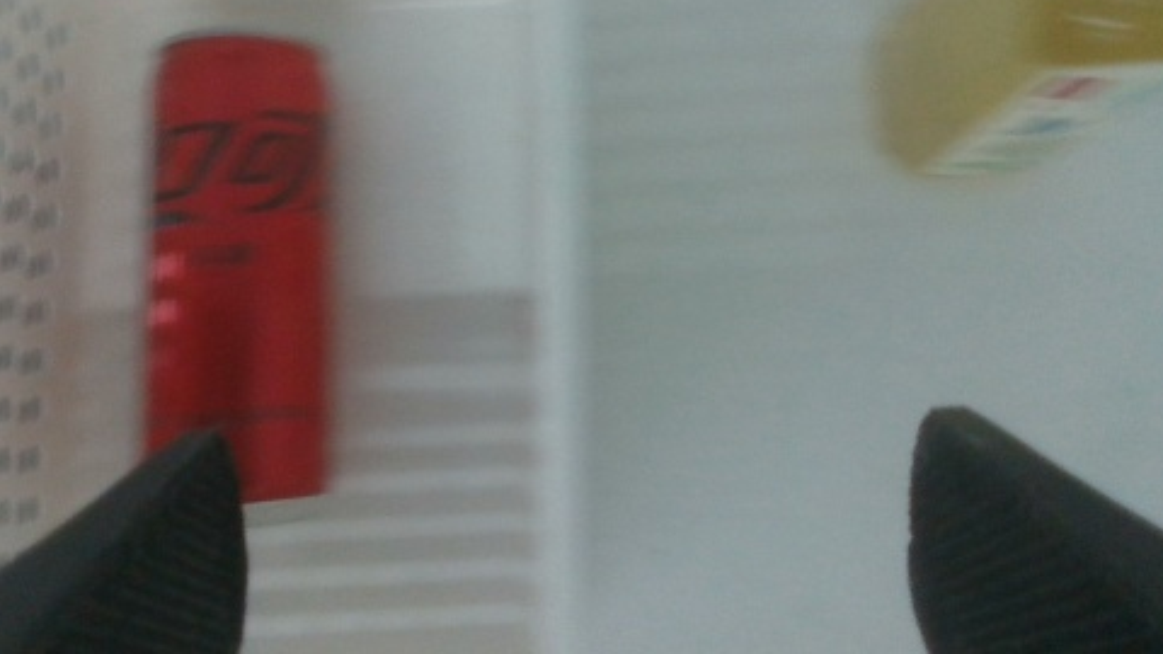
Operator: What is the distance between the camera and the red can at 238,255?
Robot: 29.9 cm from the camera.
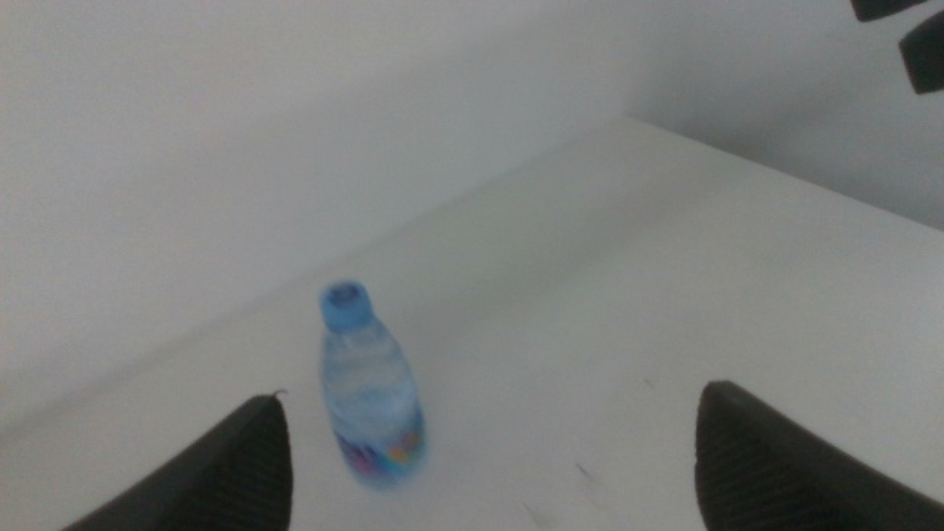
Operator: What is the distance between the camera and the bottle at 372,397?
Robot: 43.7 cm from the camera.
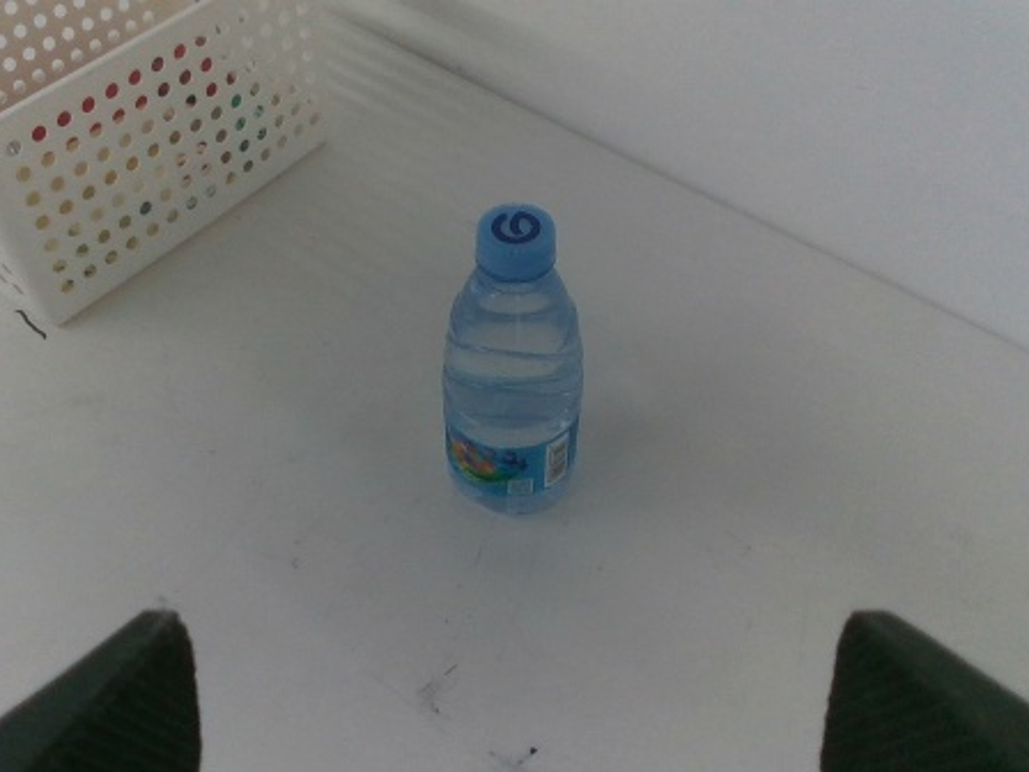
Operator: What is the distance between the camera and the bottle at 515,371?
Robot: 44.0 cm from the camera.
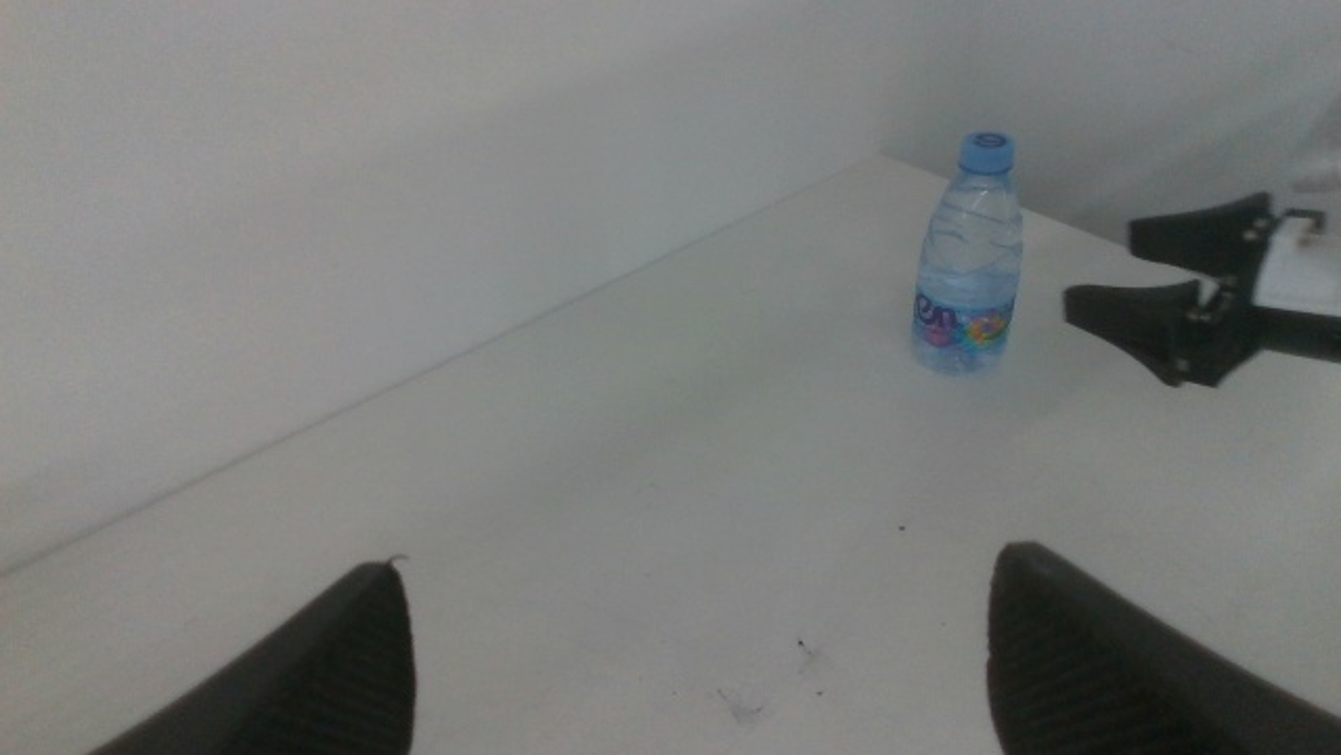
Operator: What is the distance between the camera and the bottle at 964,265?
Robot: 59.4 cm from the camera.
